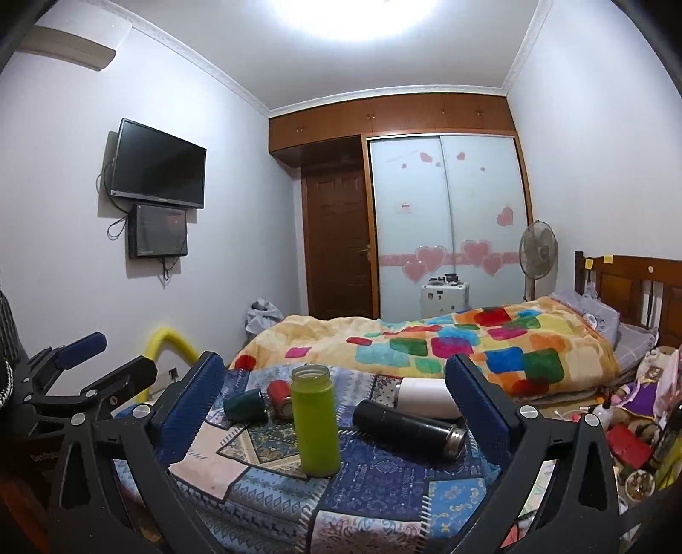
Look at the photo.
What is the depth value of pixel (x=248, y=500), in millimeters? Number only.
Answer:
266
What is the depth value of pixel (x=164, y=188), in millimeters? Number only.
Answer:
1209
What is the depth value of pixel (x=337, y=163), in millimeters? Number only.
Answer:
2998
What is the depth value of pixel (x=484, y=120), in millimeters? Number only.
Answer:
1867
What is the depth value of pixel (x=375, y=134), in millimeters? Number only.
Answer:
2199
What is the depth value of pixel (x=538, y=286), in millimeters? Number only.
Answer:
1729
